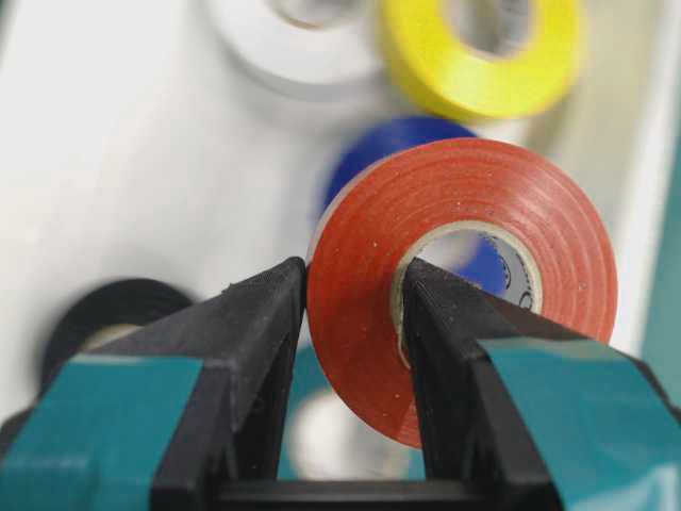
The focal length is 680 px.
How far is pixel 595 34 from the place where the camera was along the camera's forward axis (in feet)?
0.829

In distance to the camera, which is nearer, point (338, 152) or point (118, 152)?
point (338, 152)

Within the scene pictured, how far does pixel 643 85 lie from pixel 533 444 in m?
0.216

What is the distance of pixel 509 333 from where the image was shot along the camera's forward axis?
0.333 feet

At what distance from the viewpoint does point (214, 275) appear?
253mm

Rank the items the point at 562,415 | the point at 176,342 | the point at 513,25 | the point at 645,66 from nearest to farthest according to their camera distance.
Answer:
the point at 562,415 → the point at 176,342 → the point at 513,25 → the point at 645,66

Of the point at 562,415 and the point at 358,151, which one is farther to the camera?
the point at 358,151

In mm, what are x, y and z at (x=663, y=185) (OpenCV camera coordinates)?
(125, -24, 251)

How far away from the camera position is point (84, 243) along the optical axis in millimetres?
256

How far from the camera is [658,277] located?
24.8 centimetres

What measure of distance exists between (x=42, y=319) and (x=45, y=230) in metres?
0.033

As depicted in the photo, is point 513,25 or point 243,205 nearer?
point 513,25

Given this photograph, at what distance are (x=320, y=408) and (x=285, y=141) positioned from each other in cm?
10.1

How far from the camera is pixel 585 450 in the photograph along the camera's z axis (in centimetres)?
7.7

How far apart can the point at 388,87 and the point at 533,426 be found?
184 mm

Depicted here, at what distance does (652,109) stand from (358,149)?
0.370ft

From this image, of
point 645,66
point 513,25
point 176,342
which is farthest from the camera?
point 645,66

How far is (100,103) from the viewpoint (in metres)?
0.259

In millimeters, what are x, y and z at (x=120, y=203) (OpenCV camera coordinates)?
(-79, -18, 257)

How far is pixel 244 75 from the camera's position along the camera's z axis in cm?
26.0

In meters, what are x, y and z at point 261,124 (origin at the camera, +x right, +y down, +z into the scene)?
(-0.026, -0.048, 0.259)

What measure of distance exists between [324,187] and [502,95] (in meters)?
0.068

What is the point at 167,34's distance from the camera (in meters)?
0.262
